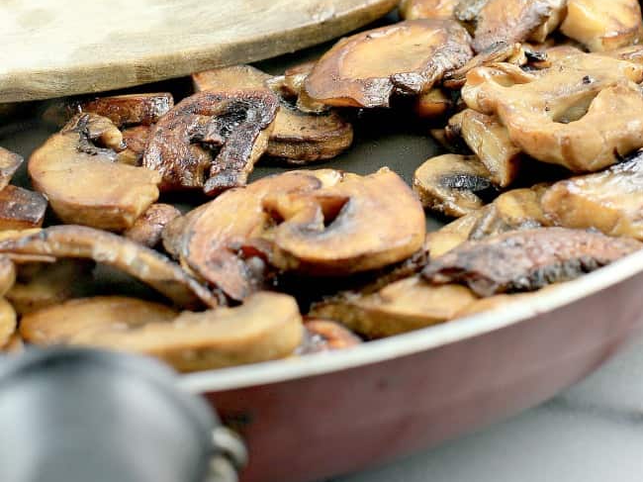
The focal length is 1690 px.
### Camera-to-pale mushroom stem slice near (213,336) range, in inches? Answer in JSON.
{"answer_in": 11.2}

